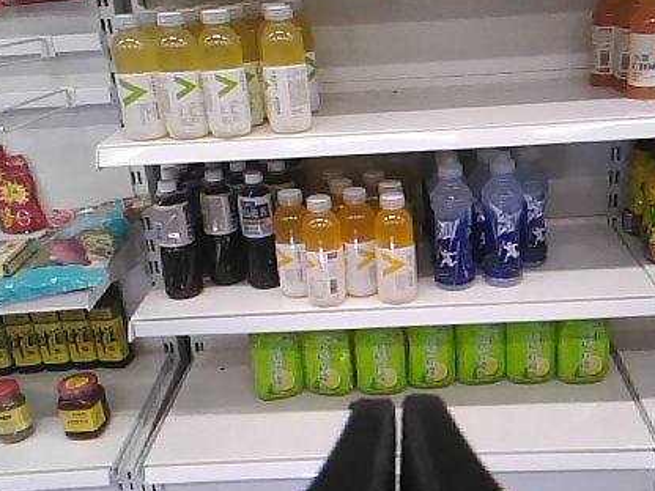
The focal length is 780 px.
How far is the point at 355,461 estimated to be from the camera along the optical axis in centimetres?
9.5

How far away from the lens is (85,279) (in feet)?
4.372

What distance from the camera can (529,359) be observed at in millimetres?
1463

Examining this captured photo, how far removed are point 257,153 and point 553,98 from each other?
20.15 inches

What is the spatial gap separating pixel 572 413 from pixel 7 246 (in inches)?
42.85

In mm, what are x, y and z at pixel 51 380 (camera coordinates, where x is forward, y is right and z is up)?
(1688, -576, -283)

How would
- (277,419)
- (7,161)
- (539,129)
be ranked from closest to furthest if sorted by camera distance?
(539,129) → (277,419) → (7,161)

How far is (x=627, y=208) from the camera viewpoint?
1487 mm

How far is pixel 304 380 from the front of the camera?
153.5 cm

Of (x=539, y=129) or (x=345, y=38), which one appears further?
(x=345, y=38)

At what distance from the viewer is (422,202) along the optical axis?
1418 millimetres

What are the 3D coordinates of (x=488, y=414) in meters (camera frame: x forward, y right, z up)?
(1.425, 0.299, -0.316)

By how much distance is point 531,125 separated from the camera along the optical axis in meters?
1.172

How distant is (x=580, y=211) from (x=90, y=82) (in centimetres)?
99.3

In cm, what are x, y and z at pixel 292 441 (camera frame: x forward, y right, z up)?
(142.0, -6.4, -35.7)

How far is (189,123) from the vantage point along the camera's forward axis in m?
1.223

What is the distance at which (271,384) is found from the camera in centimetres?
151.5

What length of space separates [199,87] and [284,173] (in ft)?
0.817

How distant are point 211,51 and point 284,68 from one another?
0.108m

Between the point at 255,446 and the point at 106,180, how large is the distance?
2.039ft

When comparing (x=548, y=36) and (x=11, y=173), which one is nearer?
(x=548, y=36)

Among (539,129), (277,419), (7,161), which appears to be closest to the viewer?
(539,129)
